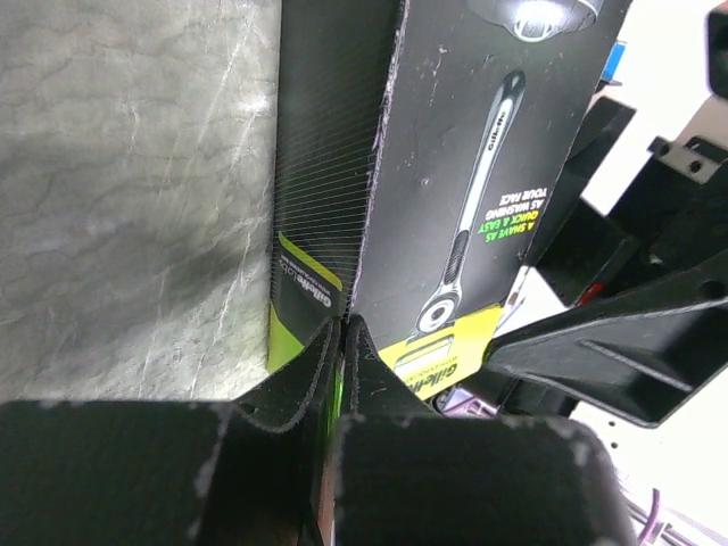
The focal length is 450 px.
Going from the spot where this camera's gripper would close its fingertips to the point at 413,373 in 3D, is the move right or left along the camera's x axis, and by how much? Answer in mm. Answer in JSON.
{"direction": "right", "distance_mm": 28}

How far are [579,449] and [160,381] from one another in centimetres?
15.7

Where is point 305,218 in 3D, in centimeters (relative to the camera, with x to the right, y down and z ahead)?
(-1.9, -1.9, 14.8)

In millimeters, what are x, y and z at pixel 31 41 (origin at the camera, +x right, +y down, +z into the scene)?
(-64, -45, 86)

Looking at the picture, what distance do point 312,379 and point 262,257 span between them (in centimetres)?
9.0

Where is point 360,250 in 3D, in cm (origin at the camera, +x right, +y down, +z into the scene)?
(-0.1, -0.7, 13.1)

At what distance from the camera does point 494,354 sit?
16.8 centimetres

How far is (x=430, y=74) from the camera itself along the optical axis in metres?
0.110

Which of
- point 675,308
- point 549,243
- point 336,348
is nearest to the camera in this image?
point 336,348

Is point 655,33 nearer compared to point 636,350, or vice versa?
point 636,350

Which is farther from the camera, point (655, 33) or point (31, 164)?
point (655, 33)

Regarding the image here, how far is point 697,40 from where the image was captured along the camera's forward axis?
22.92 inches

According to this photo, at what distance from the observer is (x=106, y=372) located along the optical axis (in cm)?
13.7

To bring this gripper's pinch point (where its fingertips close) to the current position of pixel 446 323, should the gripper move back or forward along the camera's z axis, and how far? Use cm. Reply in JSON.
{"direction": "forward", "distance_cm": 3.5}

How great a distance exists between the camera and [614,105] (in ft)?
0.729

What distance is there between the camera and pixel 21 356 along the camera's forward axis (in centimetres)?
11.3

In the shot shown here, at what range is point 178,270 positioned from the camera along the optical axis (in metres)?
0.141

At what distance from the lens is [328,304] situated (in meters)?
0.152

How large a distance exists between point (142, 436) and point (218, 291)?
0.135 m

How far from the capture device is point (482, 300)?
0.628 feet

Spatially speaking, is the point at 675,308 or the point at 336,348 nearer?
the point at 336,348

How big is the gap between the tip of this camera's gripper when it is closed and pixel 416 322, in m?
0.034

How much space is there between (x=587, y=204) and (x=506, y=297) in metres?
0.083

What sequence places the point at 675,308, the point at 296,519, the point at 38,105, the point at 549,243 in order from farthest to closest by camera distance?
the point at 549,243, the point at 675,308, the point at 38,105, the point at 296,519

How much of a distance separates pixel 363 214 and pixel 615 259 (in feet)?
0.523

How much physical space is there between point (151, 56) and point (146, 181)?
1.23 inches

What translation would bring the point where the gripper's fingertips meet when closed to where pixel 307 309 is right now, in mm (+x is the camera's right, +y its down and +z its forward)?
(-14, -5, 14)
